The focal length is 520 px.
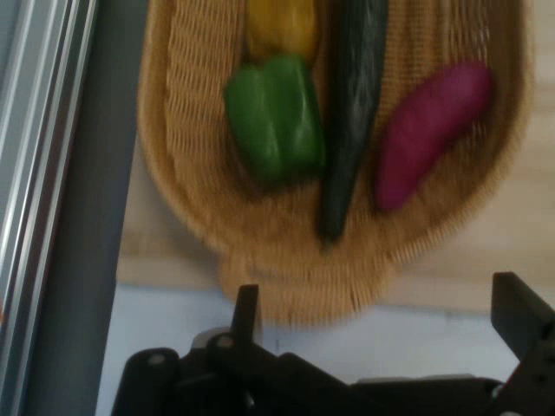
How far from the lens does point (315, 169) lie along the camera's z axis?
0.371 meters

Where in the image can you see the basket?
(200, 156)

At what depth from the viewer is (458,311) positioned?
1.255ft

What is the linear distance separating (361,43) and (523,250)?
0.188 metres

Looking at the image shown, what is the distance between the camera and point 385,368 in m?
0.385

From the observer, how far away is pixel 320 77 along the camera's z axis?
1.325ft

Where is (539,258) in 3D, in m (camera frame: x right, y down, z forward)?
(0.187, 0.037, 0.378)

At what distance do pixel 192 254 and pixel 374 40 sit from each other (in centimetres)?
20.9

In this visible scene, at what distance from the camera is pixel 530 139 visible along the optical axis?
0.391 metres

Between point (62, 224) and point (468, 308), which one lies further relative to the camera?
point (62, 224)

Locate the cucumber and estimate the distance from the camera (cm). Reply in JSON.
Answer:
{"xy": [351, 113], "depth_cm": 36.7}

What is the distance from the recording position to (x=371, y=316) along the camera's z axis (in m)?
0.393

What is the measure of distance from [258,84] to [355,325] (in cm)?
19.1

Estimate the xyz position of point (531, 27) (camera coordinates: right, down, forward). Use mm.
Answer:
(160, -114, 335)

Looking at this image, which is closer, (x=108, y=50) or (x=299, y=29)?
(x=299, y=29)

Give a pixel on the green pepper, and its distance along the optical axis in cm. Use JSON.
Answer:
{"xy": [275, 117], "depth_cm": 36.1}

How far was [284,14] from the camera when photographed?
0.379m

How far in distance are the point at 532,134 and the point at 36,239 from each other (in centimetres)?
40.6

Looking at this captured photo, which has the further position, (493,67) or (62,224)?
(62,224)

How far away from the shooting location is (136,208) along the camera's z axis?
425mm
